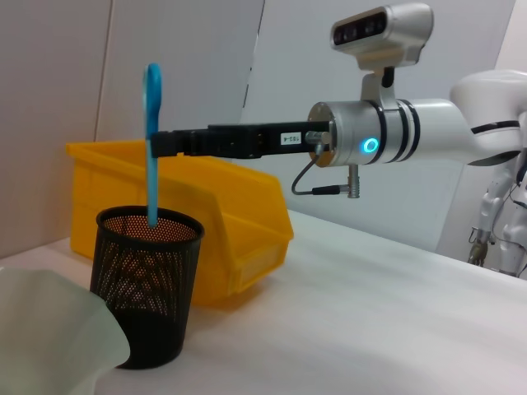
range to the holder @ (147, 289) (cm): 36.8
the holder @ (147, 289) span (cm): 11.4
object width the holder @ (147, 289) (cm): 7.6
